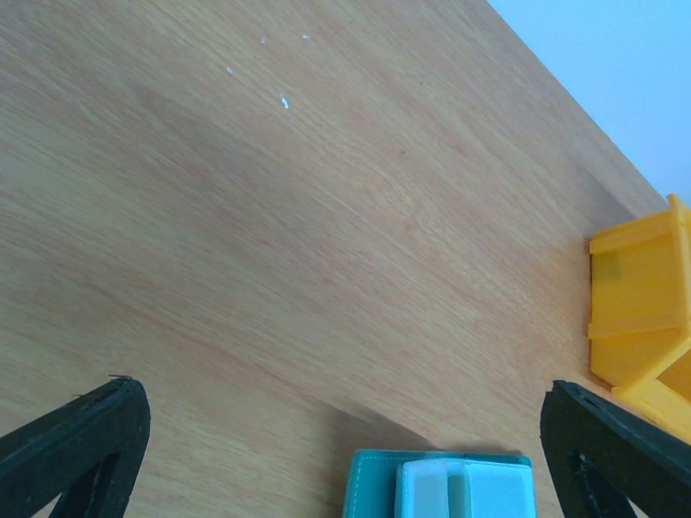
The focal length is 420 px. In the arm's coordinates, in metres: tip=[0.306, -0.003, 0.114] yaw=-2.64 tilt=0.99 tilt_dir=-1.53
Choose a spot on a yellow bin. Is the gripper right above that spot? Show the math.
Yellow bin: pixel (639, 331)
Where the gripper would land: (201, 414)
Offset right in the picture ≈ 0.311 m
Offset up in the picture ≈ 0.068 m
Picture right, in the arm's axes = (cos(yaw), sin(yaw)) = (cos(-2.64), sin(-2.64)) = (-0.877, -0.481)
Picture up, in the arm's axes = (-sin(yaw), cos(yaw)) = (0.481, -0.877)
Move = offset right × picture right + offset up × picture up = 0.311 × (-0.877, -0.481) + 0.068 × (0.481, -0.877) = (-0.240, -0.209) m
New position = tip + move = (0.306, -0.003) + (-0.240, -0.209) = (0.066, -0.212) m
Length of the move = √((-0.240)² + (-0.209)²) = 0.318 m
Lined up (within 0.02 m)? 0.318 ≥ 0.02, so no
